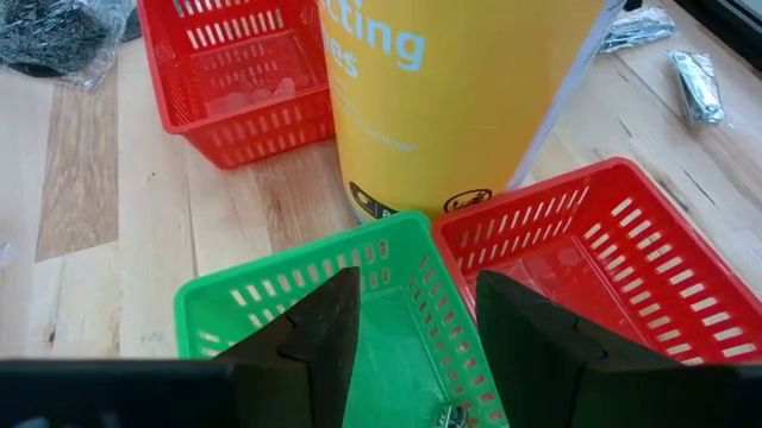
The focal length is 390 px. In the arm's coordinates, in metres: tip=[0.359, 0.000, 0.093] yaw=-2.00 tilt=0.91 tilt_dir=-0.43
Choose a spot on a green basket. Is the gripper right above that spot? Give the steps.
Green basket: pixel (422, 370)
Going straight down, the gripper lands at: (402, 357)
Offset right in the picture: about 0.010 m
Offset up in the picture: about -0.007 m
Picture right, in the arm's axes = (cos(yaw), sin(yaw)) = (cos(-2.00), sin(-2.00)) = (-0.416, -0.909)
Picture up, in the arm's axes = (-sin(yaw), cos(yaw)) = (0.909, -0.416)
Move = offset right * picture right + offset up * picture up = 0.010 * (-0.416, -0.909) + (-0.007) * (0.909, -0.416) = (-0.011, -0.006) m
New position = tip + move = (0.359, 0.000) + (-0.011, -0.006) = (0.348, -0.006) m
Length of the move = sqrt((-0.011)^2 + (-0.006)^2) = 0.013 m
Lined up (within 0.02 m)? 0.013 < 0.02, so yes
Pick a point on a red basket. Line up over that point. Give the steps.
Red basket: pixel (236, 60)
Going straight down, the gripper lands at: (402, 357)
Offset right in the picture: about -0.128 m
Offset up in the picture: about 0.226 m
Picture right, in the arm's axes = (cos(yaw), sin(yaw)) = (cos(-2.00), sin(-2.00)) = (-0.416, -0.909)
Picture up, in the arm's axes = (-sin(yaw), cos(yaw)) = (0.909, -0.416)
Move = offset right * picture right + offset up * picture up = -0.128 * (-0.416, -0.909) + 0.226 * (0.909, -0.416) = (0.259, 0.022) m
New position = tip + move = (0.359, 0.000) + (0.259, 0.022) = (0.618, 0.022) m
Length of the move = sqrt(0.259^2 + 0.022^2) = 0.260 m
Lined up already (within 0.02 m)? 0.260 >= 0.02, so no
